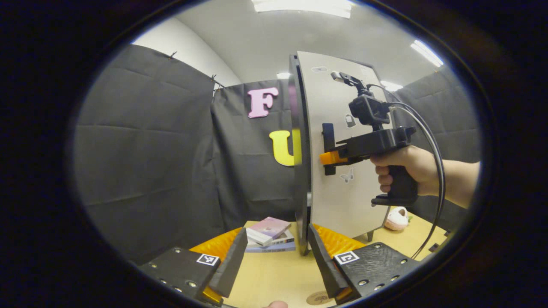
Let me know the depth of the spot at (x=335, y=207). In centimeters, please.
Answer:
Looks like 42 cm.
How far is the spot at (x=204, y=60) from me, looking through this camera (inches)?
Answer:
56 in from the camera.
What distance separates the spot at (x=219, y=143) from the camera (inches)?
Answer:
It's about 45 in away.
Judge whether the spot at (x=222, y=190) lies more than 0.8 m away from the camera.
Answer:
Yes.
